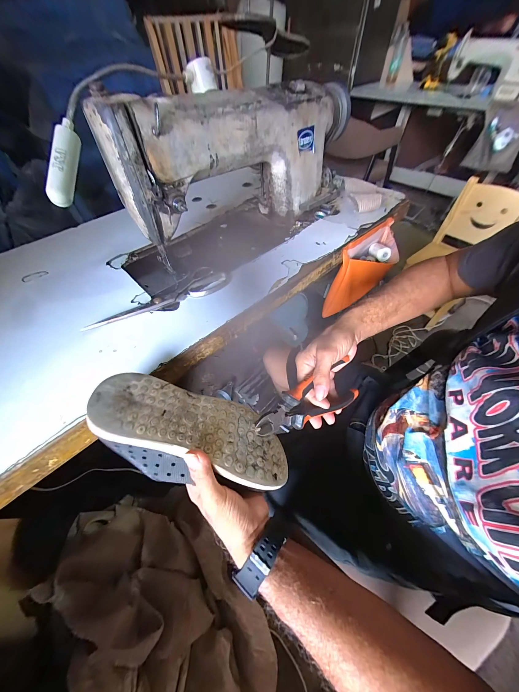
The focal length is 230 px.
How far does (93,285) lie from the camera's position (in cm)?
43.8

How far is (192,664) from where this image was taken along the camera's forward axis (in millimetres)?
590

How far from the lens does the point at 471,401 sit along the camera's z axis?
25.5 centimetres

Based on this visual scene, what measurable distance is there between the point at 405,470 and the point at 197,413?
0.921 feet

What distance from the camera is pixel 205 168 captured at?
0.36m

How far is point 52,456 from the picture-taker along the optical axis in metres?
0.28

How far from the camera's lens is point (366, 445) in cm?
40.7

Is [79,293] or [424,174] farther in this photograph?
[424,174]

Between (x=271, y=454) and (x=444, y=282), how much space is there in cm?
37.9

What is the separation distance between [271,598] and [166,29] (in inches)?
82.16

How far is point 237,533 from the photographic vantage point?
9.73 inches

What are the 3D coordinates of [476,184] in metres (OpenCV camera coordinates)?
(0.981, -0.731, 1.058)

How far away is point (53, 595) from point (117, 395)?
708 millimetres

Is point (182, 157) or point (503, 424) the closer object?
point (503, 424)

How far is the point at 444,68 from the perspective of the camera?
158.9 centimetres

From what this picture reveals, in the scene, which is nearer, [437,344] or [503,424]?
[503,424]

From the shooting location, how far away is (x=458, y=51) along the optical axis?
4.793 ft

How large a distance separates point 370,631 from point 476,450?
0.629 feet

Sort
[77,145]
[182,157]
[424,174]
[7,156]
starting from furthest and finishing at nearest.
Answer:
[424,174], [7,156], [182,157], [77,145]

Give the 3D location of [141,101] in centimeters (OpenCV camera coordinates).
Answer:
(-13.9, -28.9, 27.7)

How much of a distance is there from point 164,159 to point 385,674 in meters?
0.58

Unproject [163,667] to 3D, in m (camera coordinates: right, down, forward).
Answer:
(-0.233, 0.786, 0.571)

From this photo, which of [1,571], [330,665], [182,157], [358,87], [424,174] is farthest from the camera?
[424,174]
